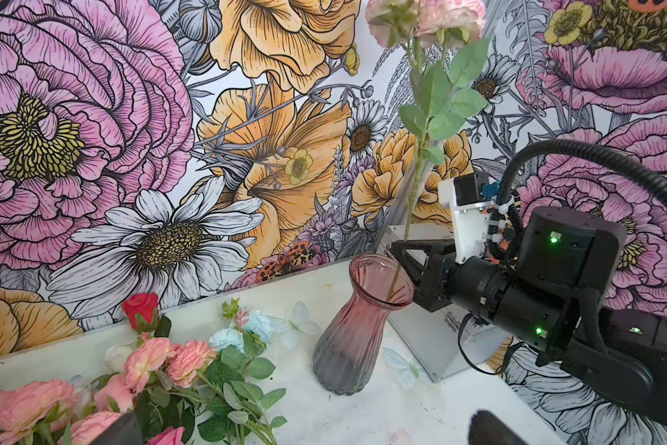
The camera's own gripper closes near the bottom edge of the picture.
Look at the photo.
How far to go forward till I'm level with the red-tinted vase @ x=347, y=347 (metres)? 0.330 metres.
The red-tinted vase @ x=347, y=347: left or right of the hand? Right.
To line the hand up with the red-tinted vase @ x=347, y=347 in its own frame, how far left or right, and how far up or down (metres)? Right: 0.059 metres, down: 0.278 metres.
